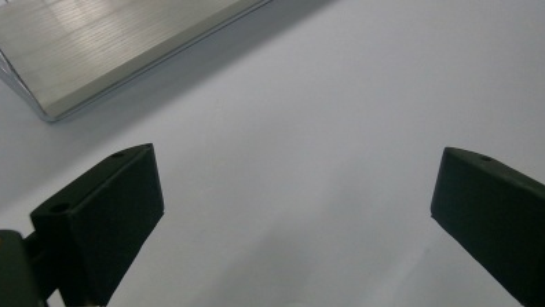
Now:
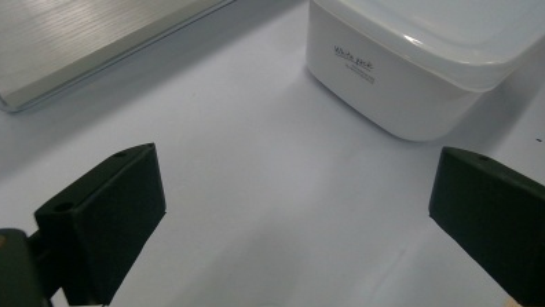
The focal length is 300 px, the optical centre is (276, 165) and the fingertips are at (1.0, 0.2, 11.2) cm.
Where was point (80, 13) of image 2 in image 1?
[110, 27]
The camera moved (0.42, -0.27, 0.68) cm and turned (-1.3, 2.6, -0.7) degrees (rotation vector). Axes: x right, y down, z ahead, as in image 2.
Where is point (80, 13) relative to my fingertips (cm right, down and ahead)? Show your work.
In image 1: (110, 27)
Lens distortion: small
Without the rotation = (110, 27) rotated by (1.3, -2.6, 0.7) degrees = (92, 13)
Disparity in x = 92 - 80 = 12 px
Pixels from centre = 92 - 276 = -184 px
Depth = (focal length * move right - pixels from centre * move ahead) / disparity = (300 * 0.42 - (-184) * 0.68) / 12 = (126 - (-125.12)) / 12 = 251.12 / 12 = 20.9 cm
Right of the camera: about -13.9 cm
Down from the camera: about -10.8 cm
From the fingertips = (right, down, depth) - fingertips = (-13.9, -10.8, 20.9) - (1.0, 0.2, 11.2) = (-14.9, -11.0, 9.7) cm
Between the fingers? no
